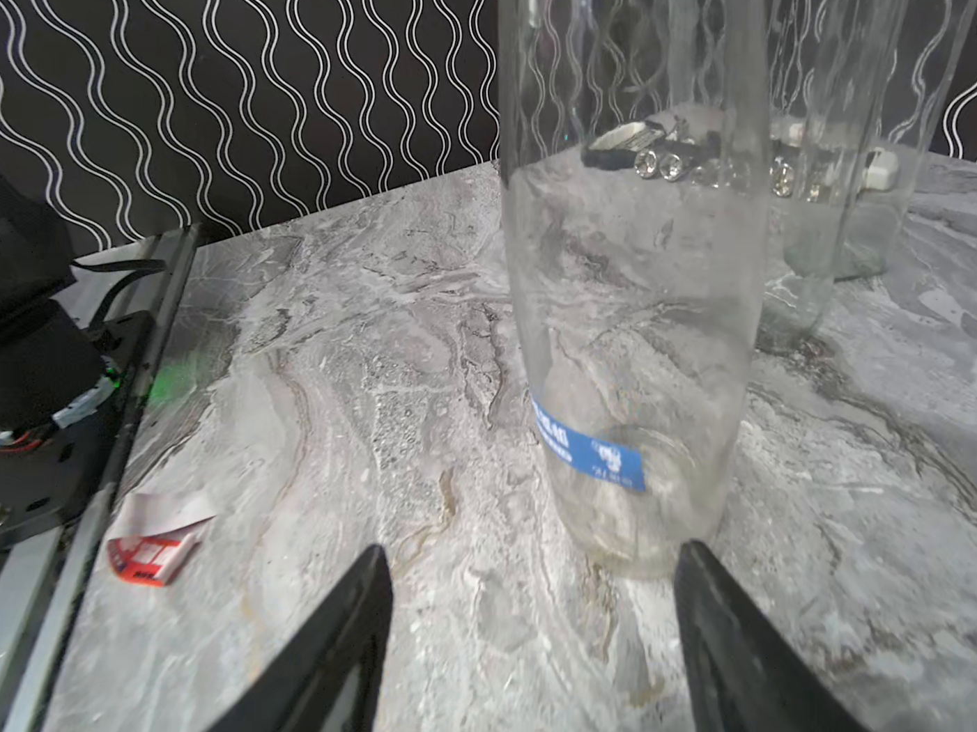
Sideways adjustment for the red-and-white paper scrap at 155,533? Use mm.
left: 185
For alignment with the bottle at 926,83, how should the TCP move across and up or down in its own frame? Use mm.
right: 215, then up: 75
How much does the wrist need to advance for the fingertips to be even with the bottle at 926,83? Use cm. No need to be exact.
22
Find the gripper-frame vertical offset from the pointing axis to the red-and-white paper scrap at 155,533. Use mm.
down: 105
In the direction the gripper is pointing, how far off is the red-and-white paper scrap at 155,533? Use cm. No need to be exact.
9
